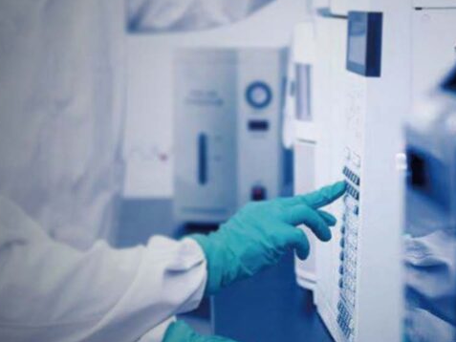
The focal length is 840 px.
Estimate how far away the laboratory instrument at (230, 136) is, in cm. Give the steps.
Edge pixels: (218, 47), (218, 224)
Real span ≈ 36.6 cm
Span in pixels = 224 − 47 = 177 px
Depth = focal length × real span / span in pixels = 840 × 36.6 / 177 = 173.7 cm
